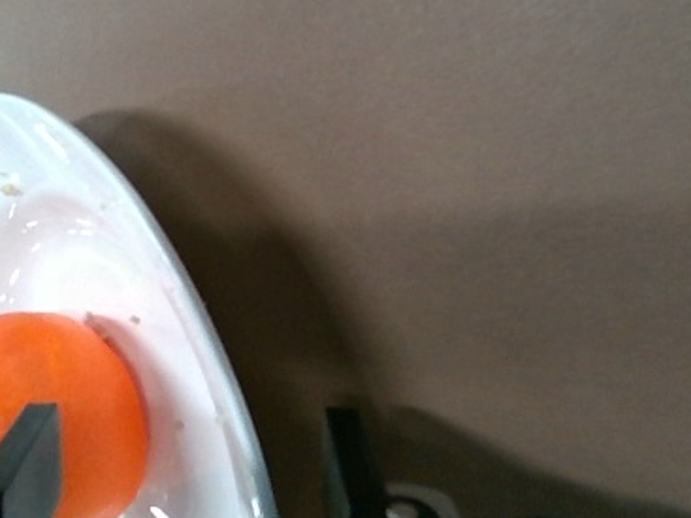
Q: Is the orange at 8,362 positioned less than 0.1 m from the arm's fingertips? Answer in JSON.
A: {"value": true}
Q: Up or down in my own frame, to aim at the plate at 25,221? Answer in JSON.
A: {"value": "up"}
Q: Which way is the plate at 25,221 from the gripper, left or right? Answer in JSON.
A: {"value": "left"}
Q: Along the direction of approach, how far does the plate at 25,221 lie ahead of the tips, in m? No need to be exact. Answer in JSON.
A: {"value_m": 0.09}
